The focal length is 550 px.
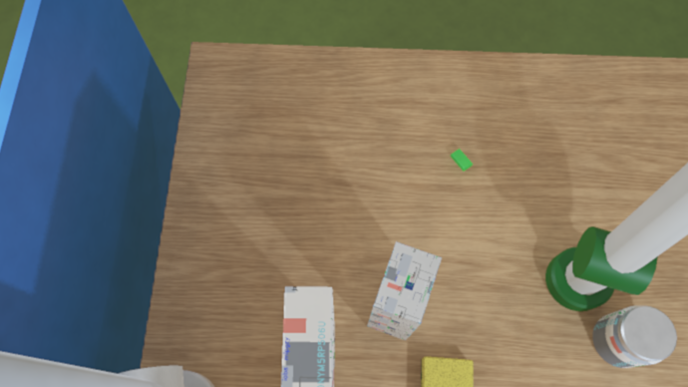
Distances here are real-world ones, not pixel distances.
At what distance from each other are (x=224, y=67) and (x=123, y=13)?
19.4 cm

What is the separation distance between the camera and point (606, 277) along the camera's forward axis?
0.746 metres

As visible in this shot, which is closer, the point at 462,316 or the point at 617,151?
the point at 462,316

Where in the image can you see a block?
(461, 160)

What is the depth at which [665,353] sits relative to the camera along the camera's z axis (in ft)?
2.497

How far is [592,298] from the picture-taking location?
0.848 metres

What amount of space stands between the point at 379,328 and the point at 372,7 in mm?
1553

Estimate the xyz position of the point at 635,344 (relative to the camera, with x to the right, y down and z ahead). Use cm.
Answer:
(40.3, 20.9, 76.5)

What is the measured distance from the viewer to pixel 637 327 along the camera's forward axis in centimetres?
77.4

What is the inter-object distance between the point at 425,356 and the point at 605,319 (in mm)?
278

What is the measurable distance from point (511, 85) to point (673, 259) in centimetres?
40.2

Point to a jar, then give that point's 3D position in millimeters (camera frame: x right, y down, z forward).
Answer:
[634, 337], at (403, 200, 769)

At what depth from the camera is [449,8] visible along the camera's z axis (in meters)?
2.105

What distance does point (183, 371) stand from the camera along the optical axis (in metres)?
0.805

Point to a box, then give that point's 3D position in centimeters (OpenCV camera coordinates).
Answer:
(404, 291), at (7.7, 12.6, 70.8)

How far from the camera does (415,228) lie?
0.925 m

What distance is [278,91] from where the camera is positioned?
1021mm

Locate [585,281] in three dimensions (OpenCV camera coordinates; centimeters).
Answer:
(35.2, 12.9, 80.9)
